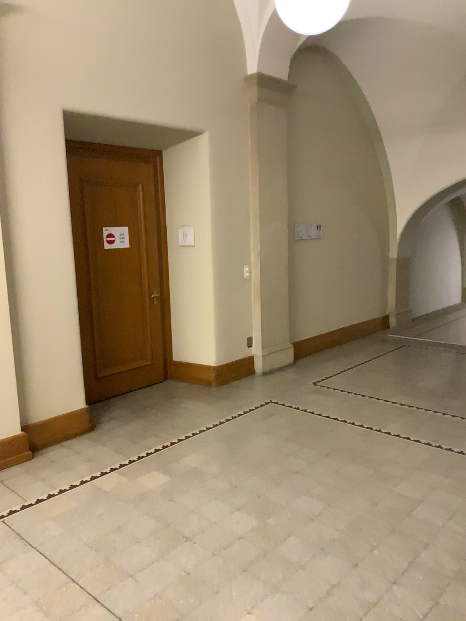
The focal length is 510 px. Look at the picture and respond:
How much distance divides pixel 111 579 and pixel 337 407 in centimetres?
278

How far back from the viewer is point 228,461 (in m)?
3.76

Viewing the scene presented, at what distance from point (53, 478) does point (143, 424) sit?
1.07 metres

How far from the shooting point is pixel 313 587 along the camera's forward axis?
2.44m

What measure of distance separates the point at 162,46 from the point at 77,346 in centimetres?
284

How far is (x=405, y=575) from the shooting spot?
2.51 m

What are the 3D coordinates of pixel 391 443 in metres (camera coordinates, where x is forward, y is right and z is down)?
(3.95, 1.22, 1.08)

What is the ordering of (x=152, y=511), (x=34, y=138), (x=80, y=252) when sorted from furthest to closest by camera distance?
1. (x=80, y=252)
2. (x=34, y=138)
3. (x=152, y=511)

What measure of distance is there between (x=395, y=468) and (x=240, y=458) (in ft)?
3.60

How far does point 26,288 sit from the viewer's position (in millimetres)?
3928

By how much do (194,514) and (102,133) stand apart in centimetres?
337

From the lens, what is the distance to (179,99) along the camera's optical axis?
4.85 m

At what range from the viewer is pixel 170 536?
2.86 metres

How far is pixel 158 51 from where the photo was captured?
15.4ft

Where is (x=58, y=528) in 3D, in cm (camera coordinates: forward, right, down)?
(296, -100, 130)

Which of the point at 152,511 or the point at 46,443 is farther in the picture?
the point at 46,443

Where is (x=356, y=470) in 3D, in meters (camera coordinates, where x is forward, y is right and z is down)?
(3.55, 0.86, 1.15)

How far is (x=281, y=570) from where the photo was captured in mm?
2564

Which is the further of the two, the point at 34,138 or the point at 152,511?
the point at 34,138

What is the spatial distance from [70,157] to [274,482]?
333 cm

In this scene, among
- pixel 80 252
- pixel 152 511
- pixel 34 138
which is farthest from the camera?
pixel 80 252

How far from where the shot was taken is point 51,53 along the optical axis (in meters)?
3.91
